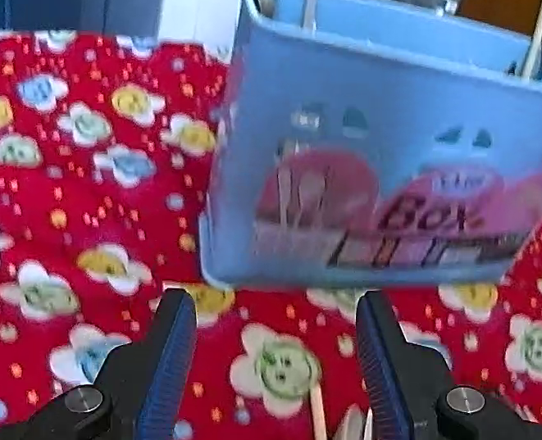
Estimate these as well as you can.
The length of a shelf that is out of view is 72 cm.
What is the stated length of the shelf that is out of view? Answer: The stated length of the shelf is 72 cm.
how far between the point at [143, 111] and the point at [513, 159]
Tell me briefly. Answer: They're about 25.0 cm apart.
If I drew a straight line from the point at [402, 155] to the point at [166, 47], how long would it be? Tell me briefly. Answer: That's roughly 27.5 cm.
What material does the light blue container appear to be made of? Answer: Translucent plastic
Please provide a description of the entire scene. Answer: A light blue container with pink printed graphics stands on a red cloth covered in white, yellow, blue and green flowers. Two dark gripper fingers extend into the view from the bottom, with the tips of a few slender objects visible between them.
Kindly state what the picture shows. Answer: The picture shows a light blue box on a red floral cloth, with two dark gripper fingers in the foreground.
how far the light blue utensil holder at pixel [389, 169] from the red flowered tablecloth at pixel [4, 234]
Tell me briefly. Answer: Around 20.0 cm.
